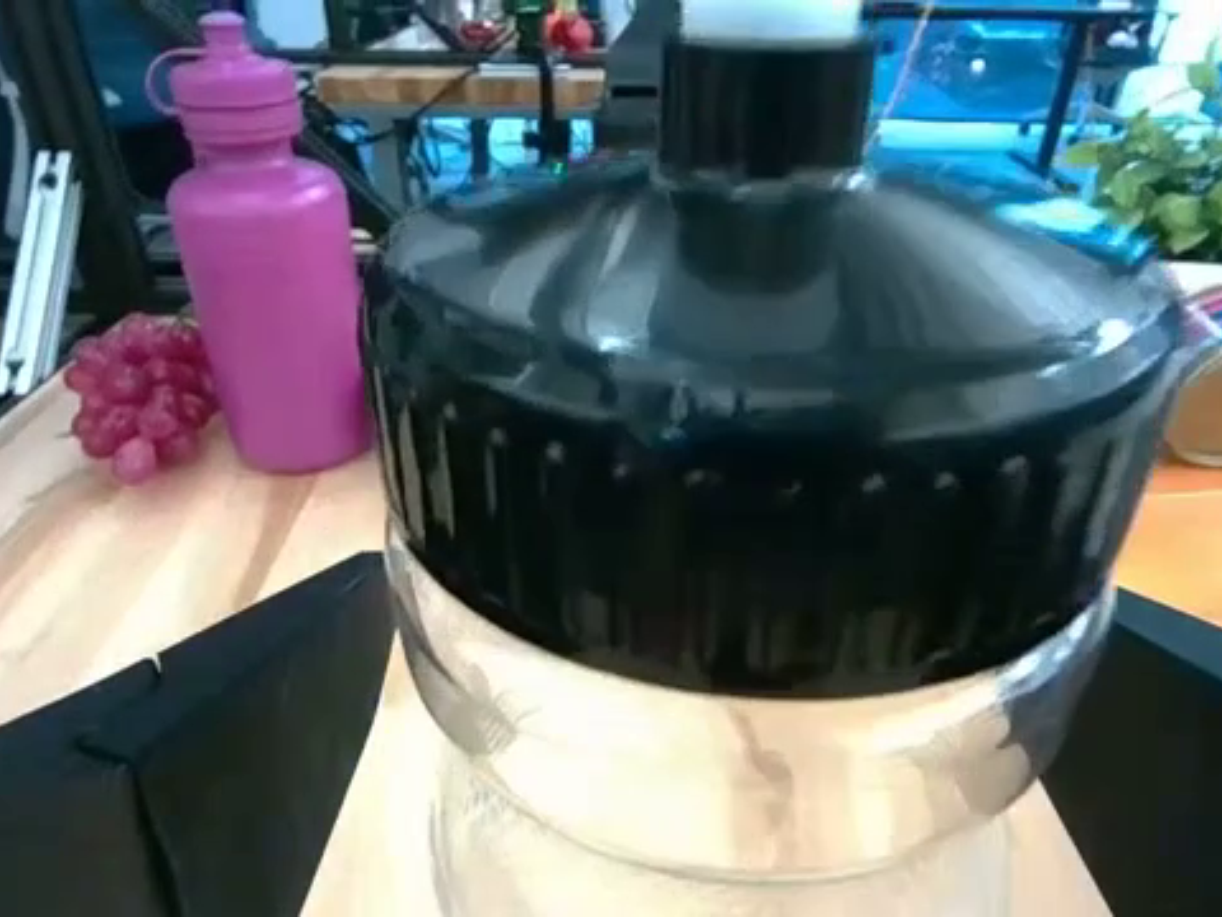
If you guide a person sharing the camera's view toward the pink bottle at (x=258, y=202) by clock directions, with 12 straight ahead, is it closer to 9 o'clock or 3 o'clock?
9 o'clock

If the black lid were put where the pink bottle at (x=258, y=202) is and the pink bottle at (x=258, y=202) where the black lid is, would the pink bottle at (x=258, y=202) be moving away from the camera?
no

To group a napkin with the pink bottle at (x=258, y=202), which side of the photo, left or right, should it be placed on?
left

Would the pink bottle at (x=258, y=202) take up more of the picture if it were relocated to the black lid's position?
yes

